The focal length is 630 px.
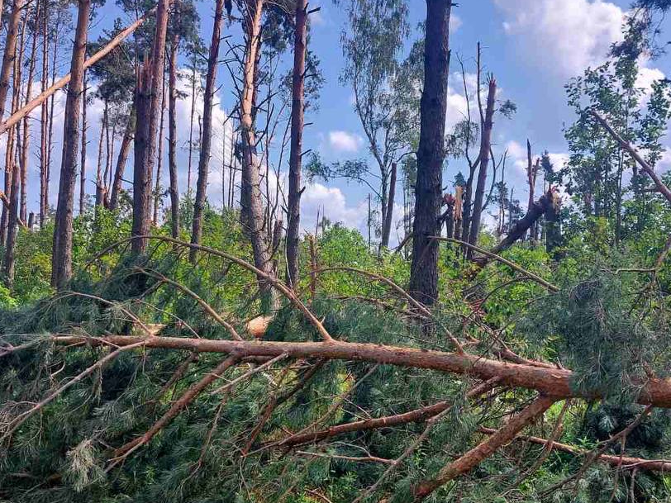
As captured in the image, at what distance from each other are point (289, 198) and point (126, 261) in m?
7.81

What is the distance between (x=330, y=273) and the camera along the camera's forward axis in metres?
6.02

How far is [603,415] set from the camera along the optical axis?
145 inches

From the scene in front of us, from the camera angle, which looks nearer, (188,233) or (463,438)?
(463,438)

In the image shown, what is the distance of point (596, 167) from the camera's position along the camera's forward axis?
41.6 ft

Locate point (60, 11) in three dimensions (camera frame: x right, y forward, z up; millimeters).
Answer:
(-9467, 22492, 8255)

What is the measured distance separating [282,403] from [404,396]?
67 centimetres

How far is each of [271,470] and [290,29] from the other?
45.1 ft

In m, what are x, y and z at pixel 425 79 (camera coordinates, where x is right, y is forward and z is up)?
(0.91, 6.38, 1.72)

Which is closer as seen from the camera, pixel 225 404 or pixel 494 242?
pixel 225 404

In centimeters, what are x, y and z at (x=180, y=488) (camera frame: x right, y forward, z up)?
(-76, 311, -117)

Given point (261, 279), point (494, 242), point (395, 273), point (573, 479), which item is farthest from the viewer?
point (494, 242)

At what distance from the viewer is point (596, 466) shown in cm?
333

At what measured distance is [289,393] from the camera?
11.0 ft

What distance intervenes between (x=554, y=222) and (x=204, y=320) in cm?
885

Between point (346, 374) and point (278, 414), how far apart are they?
43 centimetres

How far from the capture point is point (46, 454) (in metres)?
3.25

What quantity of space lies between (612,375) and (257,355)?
174 cm

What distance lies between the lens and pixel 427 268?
19.2 feet

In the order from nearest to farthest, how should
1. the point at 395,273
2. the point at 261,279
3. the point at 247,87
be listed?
the point at 261,279 → the point at 395,273 → the point at 247,87

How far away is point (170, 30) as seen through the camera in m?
18.8

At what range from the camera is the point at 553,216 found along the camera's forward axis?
1103cm

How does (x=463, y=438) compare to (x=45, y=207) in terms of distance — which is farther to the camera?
(x=45, y=207)
